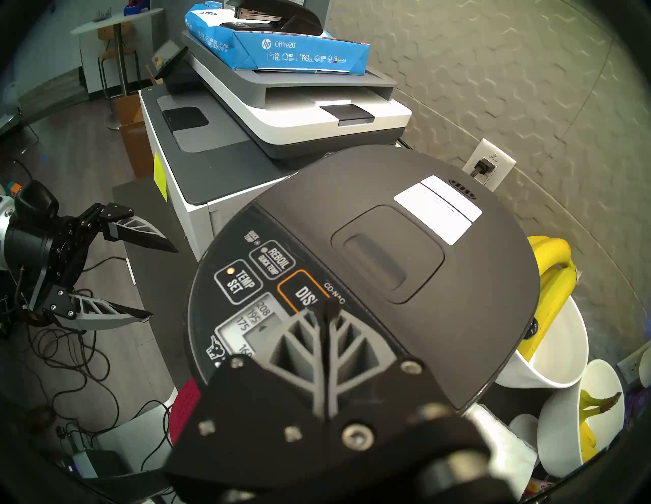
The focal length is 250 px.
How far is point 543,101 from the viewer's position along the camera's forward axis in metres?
0.314

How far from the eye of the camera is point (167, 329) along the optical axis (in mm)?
394

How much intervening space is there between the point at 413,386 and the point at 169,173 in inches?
14.75

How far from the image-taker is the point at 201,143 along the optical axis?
1.160 ft

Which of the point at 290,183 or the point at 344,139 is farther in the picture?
the point at 344,139

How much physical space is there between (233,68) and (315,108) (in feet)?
0.379

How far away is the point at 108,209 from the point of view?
24.8cm

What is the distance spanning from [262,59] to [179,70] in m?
0.239

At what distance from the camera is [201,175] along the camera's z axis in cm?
31.1

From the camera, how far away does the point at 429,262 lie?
14.9 centimetres

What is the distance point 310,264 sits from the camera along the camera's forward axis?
13.4 centimetres

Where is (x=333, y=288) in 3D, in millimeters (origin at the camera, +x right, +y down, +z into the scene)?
(6, 21, 128)

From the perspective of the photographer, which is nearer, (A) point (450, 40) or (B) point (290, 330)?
(B) point (290, 330)

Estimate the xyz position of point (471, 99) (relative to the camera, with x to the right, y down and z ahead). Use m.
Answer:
(0.276, -0.271, 0.407)

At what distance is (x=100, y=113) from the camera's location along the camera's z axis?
2.277 meters

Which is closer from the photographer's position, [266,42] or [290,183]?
[290,183]

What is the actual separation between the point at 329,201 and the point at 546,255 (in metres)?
0.348

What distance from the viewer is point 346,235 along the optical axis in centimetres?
15.1

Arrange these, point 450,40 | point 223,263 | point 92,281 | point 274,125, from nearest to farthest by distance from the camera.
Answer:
point 223,263
point 274,125
point 450,40
point 92,281

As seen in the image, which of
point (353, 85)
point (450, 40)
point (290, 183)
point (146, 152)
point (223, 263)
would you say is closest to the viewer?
point (223, 263)

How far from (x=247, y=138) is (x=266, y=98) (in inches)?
3.58

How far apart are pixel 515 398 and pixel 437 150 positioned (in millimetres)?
548

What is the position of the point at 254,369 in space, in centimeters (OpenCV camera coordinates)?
(-2.0, 3.7, 7.2)
